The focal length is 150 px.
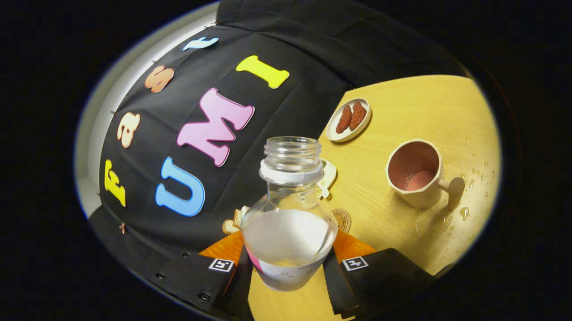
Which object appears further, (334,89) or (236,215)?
(334,89)

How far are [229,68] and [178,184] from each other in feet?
2.468

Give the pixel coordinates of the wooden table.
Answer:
(420, 111)

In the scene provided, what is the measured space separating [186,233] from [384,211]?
3.011ft

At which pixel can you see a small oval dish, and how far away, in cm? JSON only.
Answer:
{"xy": [349, 119], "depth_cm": 46.2}

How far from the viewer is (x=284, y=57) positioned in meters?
0.630

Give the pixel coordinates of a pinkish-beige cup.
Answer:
(418, 174)

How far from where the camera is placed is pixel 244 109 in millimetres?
618

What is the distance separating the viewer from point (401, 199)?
0.203m

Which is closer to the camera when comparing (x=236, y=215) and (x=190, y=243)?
(x=236, y=215)

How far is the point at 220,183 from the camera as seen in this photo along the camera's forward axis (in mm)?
633

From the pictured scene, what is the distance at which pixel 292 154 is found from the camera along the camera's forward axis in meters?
0.073

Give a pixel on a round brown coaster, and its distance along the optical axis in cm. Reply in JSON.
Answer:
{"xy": [342, 220], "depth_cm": 29.4}

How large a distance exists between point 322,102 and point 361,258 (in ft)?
2.660

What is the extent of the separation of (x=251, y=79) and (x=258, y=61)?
158mm

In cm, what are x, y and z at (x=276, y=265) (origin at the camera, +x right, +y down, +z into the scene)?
(-0.8, 7.3, 7.2)

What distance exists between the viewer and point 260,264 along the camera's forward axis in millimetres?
78

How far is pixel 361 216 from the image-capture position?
261 millimetres

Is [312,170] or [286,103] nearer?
[312,170]

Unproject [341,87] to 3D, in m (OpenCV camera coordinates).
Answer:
(0.319, -0.563, 0.740)

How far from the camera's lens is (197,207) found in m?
0.610
